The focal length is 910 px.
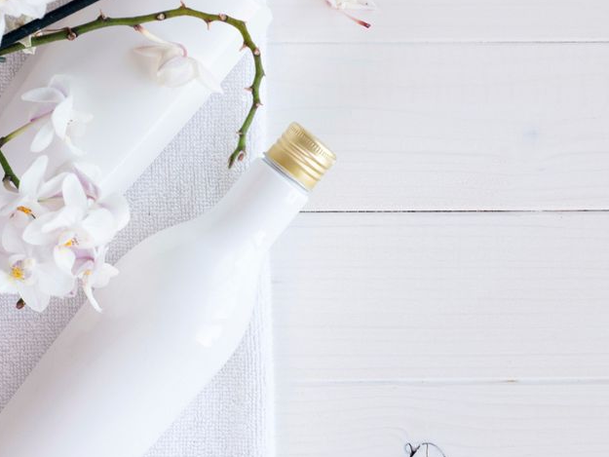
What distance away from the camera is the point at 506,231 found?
1.64 feet

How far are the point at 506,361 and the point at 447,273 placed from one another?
0.20 feet

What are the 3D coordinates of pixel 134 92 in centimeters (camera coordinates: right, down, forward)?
(-7, -6, 41)

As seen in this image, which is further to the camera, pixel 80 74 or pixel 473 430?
pixel 473 430

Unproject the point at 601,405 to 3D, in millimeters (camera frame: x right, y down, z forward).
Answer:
(168, 100, 501)

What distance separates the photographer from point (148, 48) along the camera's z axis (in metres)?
0.40

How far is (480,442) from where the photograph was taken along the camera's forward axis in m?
0.50

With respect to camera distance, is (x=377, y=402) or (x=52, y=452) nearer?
(x=52, y=452)

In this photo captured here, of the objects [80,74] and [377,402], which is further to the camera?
[377,402]

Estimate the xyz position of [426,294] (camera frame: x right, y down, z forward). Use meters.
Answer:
(0.07, 0.04, 0.50)

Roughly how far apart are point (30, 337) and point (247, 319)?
0.38 ft

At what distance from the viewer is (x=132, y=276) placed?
0.41 metres

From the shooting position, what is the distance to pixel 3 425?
1.40ft

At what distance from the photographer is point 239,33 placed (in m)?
0.41

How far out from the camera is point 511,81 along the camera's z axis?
497 millimetres

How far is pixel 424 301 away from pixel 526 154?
0.10 meters

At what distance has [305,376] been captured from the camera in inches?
19.9

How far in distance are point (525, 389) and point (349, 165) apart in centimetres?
16

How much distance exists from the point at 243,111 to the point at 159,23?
76 millimetres

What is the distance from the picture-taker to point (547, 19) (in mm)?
498

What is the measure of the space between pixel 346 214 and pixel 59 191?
7.6 inches
